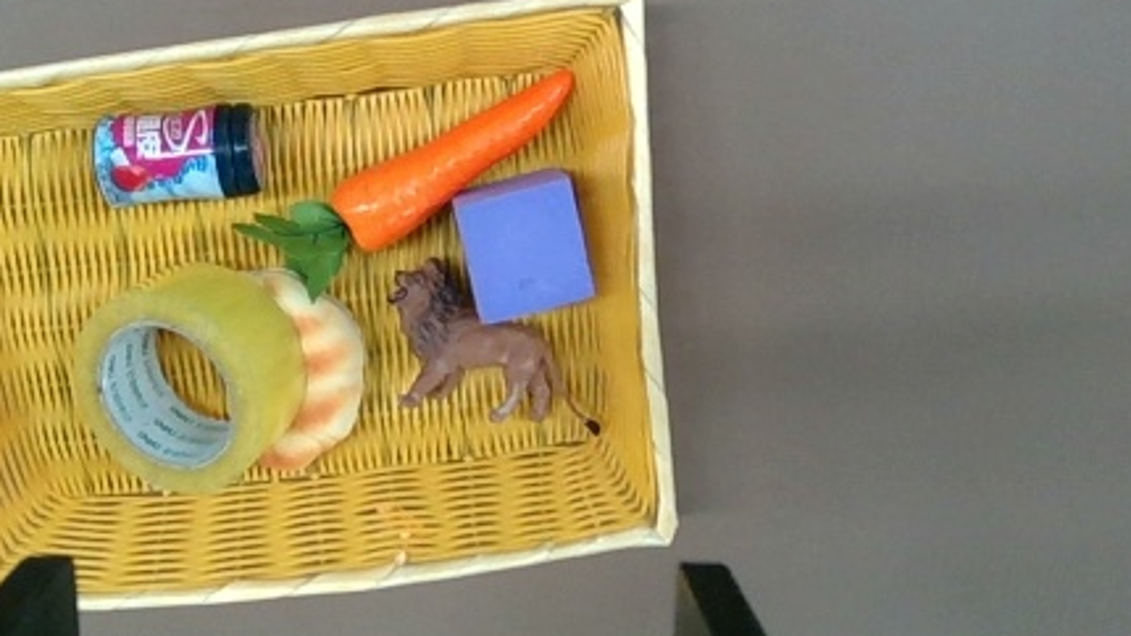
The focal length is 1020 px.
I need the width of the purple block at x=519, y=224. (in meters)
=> 0.059
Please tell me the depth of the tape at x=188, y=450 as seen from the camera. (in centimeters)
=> 54.0
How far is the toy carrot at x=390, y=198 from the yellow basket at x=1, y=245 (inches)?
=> 8.8
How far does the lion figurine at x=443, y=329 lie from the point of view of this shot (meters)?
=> 0.546
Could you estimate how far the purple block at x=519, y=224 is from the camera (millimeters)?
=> 505
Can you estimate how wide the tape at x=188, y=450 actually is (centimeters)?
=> 11.9
